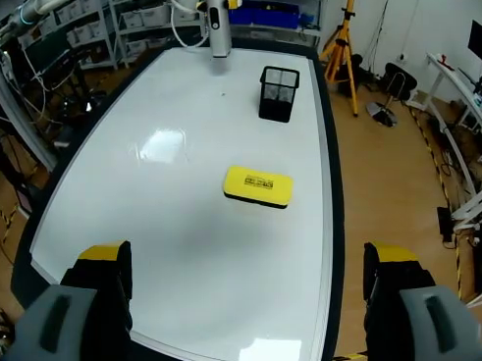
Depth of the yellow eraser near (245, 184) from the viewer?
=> I'd say 13.0 in.
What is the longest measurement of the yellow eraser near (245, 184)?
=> Estimated 4.2 in.
